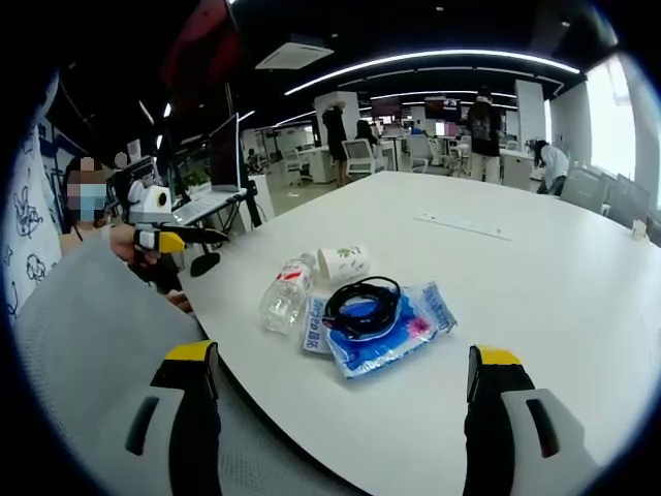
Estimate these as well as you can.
- Is it the case that the spot at pixel (443, 361) lies farther from the camera than the spot at pixel (365, 275)?
- Nope.
- Range to the spot at pixel (179, 107)?
- 2724 mm.
- the depth at the spot at pixel (419, 259)?
- 424 mm.
- Check which of the spot at pixel (430, 234) and the spot at pixel (309, 159) is farther from the camera.
- The spot at pixel (309, 159).
- How far is the spot at pixel (317, 158) from where the picture was taken?
- 3848 mm.
- So how far is the spot at pixel (179, 107) from the spot at pixel (317, 158)?
- 3196 mm.
